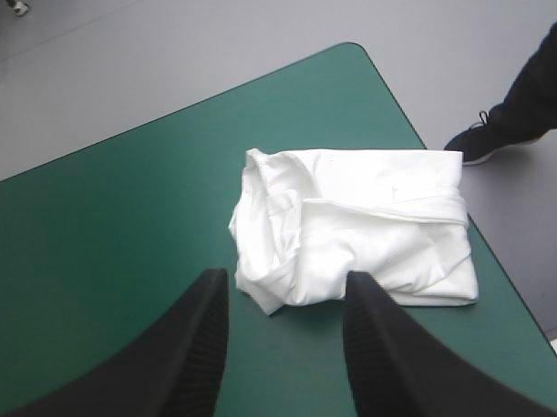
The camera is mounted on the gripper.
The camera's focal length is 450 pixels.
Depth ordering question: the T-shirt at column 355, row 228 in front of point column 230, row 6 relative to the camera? yes
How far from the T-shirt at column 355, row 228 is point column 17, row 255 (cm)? Straight line: 46cm.
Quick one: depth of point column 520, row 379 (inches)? Maybe 17in.
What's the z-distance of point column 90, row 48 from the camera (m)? Looks like 1.95m.
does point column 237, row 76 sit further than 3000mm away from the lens no
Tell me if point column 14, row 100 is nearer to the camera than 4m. yes
